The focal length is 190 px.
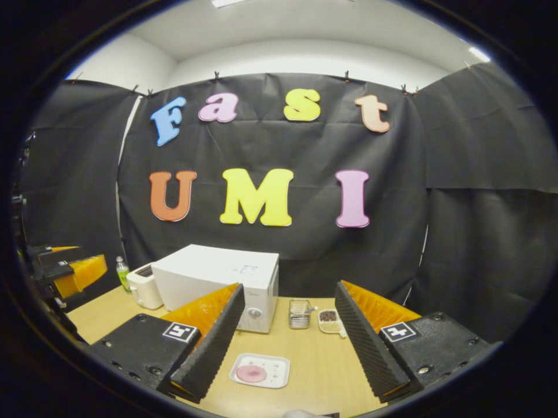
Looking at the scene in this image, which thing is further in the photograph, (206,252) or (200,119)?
(200,119)

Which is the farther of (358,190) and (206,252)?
(358,190)

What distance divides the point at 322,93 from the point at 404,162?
0.622 metres

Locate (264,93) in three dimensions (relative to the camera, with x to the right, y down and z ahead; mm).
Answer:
(-86, -731, 850)

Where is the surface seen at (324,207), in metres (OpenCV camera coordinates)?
(0.219, -0.009, 0.879)

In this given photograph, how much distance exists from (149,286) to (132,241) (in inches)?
24.90

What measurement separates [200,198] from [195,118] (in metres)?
0.524

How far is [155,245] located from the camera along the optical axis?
0.923 m

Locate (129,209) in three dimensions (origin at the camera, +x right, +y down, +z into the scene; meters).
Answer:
(-0.957, -0.003, 0.913)

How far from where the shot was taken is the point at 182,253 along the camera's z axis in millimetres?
678

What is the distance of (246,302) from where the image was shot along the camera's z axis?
1.616 ft

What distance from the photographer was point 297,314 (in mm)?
602

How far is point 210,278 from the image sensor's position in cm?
49.9

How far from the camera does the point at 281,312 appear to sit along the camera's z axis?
65.4cm

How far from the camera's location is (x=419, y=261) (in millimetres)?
824

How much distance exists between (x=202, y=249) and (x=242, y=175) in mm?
446

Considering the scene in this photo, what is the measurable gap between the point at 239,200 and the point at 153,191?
53.5 centimetres

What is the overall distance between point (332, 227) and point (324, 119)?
0.641m

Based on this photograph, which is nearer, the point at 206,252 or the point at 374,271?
the point at 206,252

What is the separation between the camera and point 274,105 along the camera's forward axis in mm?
862

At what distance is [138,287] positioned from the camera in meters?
0.484
